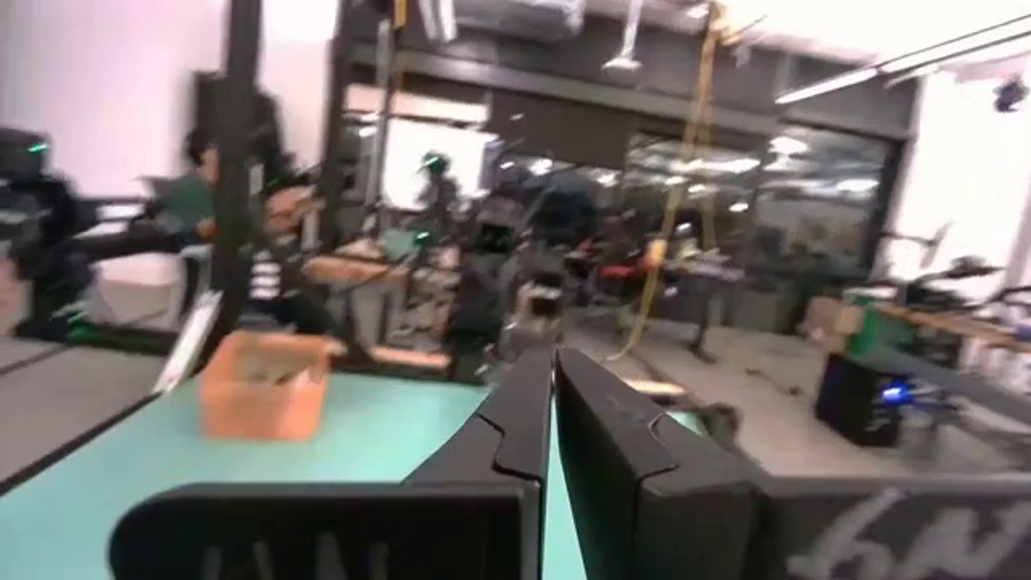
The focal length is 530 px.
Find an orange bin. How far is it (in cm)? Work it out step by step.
Location: (242, 416)
Opposite edges: (202, 383), (326, 389)
Apparent size = √((326 − 202)² + (389 − 383)²) = 124 px
True size ≈ 12.5 cm
Distance = focal length × true size / apparent size = 530 × 12.5 / 124 = 53.4 cm
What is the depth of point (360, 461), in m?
0.554
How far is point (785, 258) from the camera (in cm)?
477.5
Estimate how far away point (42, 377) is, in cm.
63.2
